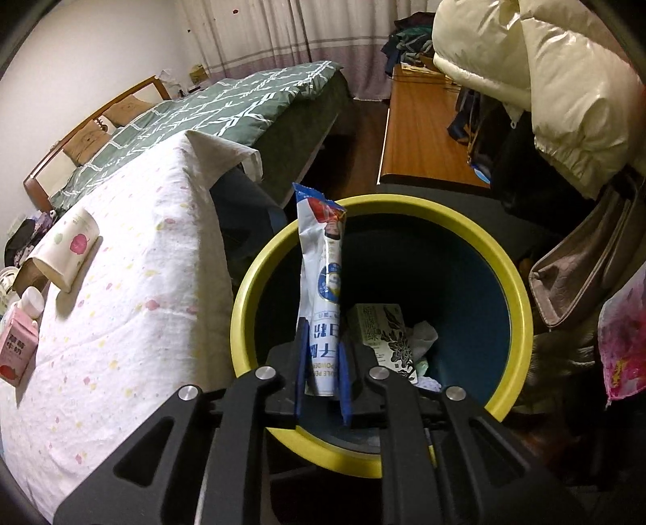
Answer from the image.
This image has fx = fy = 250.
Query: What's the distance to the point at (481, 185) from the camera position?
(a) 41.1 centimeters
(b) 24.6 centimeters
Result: a
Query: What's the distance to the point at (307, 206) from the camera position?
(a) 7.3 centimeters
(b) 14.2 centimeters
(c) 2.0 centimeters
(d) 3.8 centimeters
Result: b
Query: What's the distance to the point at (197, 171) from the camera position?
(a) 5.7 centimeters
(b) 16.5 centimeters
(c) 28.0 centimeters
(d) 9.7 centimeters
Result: c
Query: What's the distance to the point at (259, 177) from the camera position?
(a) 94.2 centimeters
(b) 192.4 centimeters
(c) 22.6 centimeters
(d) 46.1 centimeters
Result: d
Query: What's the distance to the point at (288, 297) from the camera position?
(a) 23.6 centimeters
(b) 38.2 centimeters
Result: a
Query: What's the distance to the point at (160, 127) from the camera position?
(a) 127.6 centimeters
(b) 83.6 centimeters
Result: a
